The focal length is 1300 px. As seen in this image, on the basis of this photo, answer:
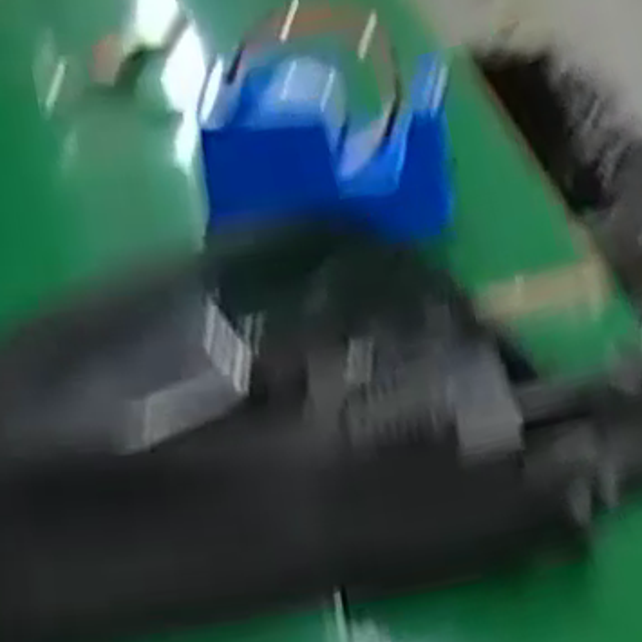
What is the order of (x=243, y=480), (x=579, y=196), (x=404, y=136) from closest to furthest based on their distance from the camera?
(x=243, y=480) → (x=404, y=136) → (x=579, y=196)

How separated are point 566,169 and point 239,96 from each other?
487 millimetres

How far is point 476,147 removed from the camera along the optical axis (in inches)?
37.44

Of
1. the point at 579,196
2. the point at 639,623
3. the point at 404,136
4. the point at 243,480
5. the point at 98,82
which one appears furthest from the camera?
the point at 579,196

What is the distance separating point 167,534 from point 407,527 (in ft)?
0.291

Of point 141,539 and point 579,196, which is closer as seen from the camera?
point 141,539

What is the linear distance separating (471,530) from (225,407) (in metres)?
0.112

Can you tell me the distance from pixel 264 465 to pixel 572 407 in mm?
143

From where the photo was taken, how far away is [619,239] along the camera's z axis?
106.6 cm

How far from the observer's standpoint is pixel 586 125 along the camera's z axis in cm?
117.4

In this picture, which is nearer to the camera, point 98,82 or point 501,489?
point 501,489

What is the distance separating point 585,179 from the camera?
43.15 inches

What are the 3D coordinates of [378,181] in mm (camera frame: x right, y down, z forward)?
(31, -75, 699)

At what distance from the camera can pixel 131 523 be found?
1.594 ft

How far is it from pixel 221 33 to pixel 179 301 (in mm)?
1238

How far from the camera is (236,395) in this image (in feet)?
1.735

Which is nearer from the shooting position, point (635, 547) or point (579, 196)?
point (635, 547)

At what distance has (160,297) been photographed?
0.546 metres

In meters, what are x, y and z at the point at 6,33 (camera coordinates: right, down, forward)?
(-0.270, -0.247, 1.119)

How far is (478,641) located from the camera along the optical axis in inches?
20.70

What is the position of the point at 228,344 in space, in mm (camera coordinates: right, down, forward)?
(-37, 9, 531)

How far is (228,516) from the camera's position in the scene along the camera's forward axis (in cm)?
47.9

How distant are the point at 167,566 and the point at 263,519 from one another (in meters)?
0.044
